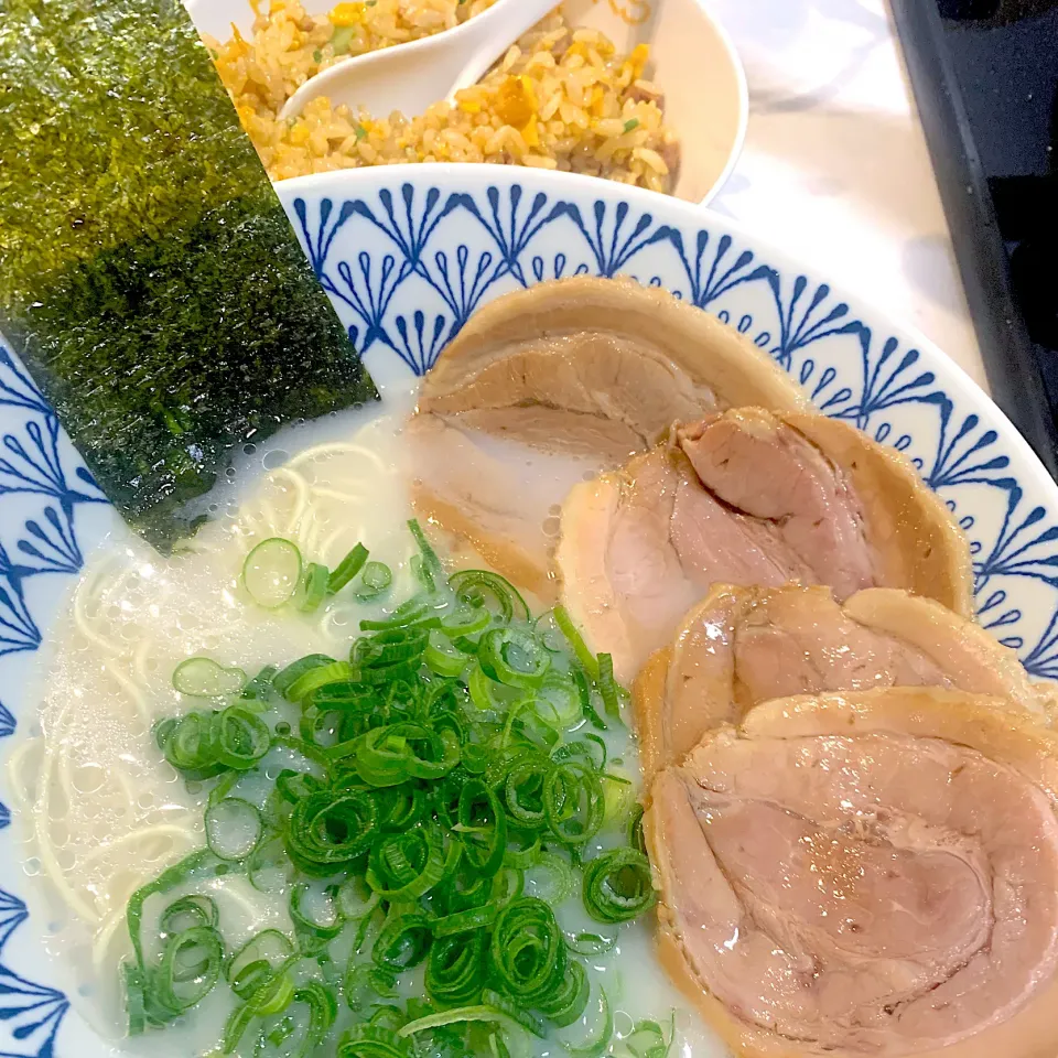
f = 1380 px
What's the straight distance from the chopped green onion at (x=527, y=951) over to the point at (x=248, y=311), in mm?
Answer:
About 139 mm, straight-line.
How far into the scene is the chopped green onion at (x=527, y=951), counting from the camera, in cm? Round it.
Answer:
24 cm from the camera.
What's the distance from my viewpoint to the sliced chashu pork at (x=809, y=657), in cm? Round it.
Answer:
Its depth is about 26 cm.
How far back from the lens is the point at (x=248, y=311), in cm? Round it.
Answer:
Looks like 29 cm.
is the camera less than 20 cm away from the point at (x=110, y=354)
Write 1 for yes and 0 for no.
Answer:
0
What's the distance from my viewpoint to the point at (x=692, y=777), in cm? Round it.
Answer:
Its depth is about 25 cm.
